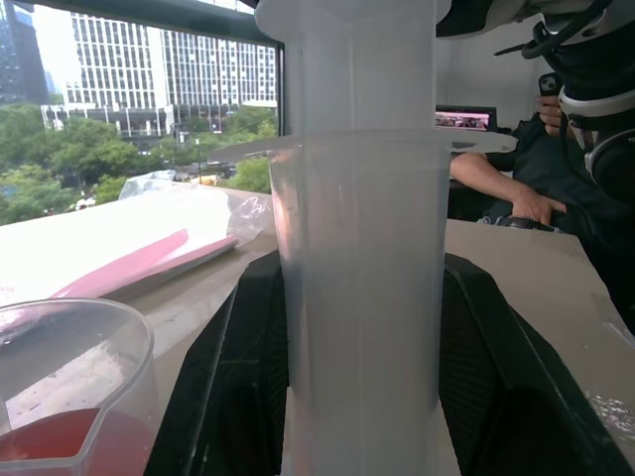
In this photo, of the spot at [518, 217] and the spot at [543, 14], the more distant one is the spot at [518, 217].
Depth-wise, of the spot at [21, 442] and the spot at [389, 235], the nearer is the spot at [389, 235].
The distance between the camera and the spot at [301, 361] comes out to 81 millimetres.
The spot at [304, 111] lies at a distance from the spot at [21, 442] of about 181 millimetres.
